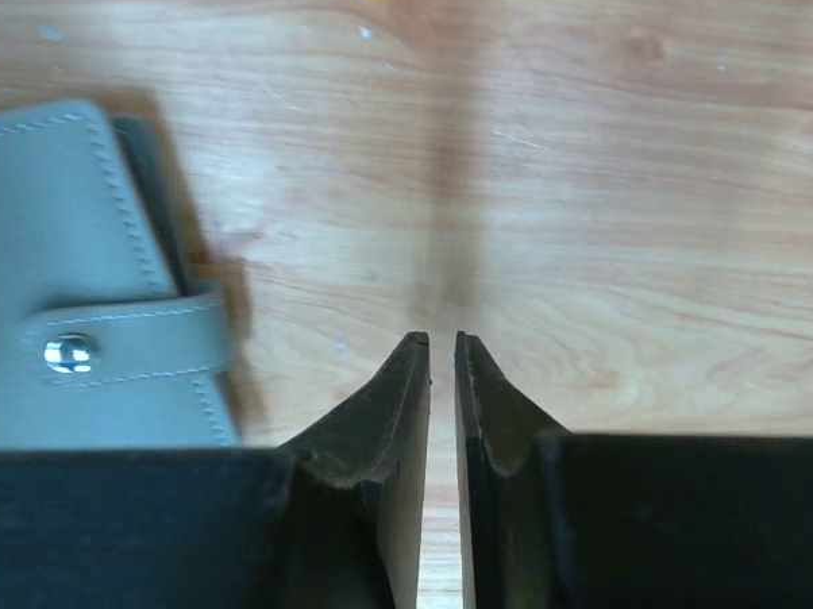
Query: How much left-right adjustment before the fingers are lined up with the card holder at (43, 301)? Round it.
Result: 3 inches left
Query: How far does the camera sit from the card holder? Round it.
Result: 5 inches
